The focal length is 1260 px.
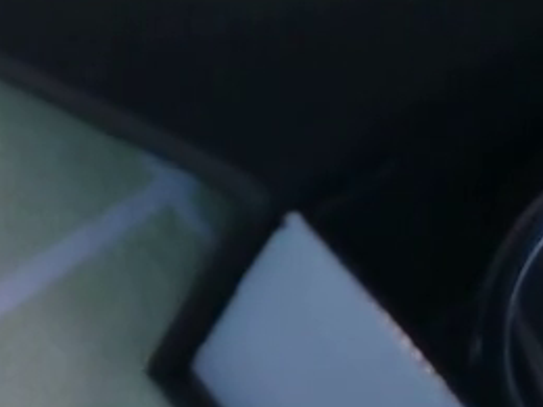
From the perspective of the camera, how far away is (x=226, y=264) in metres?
0.126

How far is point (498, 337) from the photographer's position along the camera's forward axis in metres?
0.124

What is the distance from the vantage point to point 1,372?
13.6 cm

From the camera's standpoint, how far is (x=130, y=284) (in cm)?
14.7

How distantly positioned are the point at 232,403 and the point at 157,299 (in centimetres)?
1.8

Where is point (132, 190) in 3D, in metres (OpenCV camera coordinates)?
(-0.017, -0.002, 0.155)

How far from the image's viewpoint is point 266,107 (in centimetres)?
13.1

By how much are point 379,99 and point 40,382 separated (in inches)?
1.87

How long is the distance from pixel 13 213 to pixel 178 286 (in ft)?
0.068

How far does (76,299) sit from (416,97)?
4.5 centimetres

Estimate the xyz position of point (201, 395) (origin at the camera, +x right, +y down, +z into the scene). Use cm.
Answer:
(-0.8, 2.1, 13.9)

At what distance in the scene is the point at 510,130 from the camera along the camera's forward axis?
14.7cm

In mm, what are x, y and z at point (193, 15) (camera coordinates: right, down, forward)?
(-9, -21, 144)

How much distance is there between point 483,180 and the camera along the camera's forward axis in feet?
0.475

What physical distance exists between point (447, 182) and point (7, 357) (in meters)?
0.052

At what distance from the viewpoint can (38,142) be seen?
15.4 cm

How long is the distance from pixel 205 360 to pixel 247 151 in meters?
0.025

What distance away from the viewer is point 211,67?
135 millimetres
